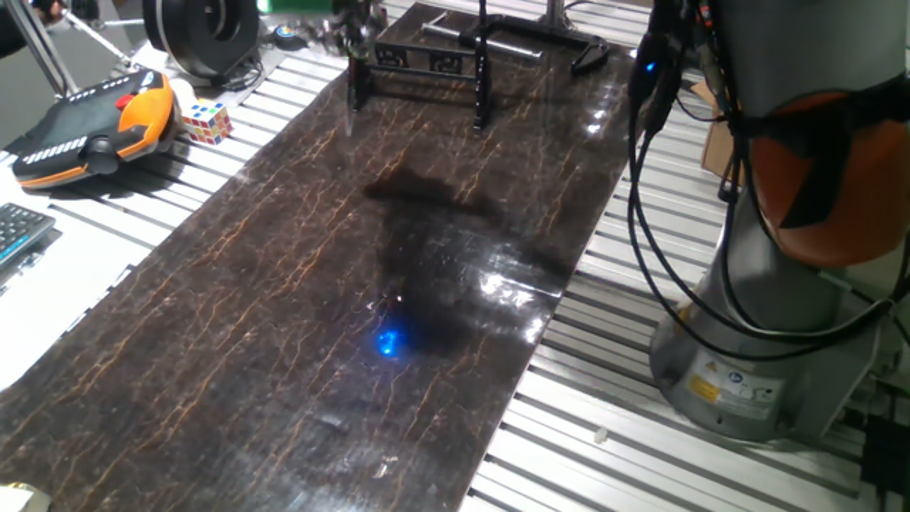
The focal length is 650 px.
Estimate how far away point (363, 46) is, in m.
0.91
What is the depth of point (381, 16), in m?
0.84
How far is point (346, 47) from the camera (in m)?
0.92
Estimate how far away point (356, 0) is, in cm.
78.9
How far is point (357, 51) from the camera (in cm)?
91.3
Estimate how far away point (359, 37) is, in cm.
88.7
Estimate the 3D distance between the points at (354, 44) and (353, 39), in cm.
2.7
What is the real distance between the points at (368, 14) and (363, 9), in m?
0.01
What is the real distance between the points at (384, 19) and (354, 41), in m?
0.06
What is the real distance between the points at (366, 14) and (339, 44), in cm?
7.8
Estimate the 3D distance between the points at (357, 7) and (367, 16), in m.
0.03
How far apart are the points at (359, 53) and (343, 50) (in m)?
0.02
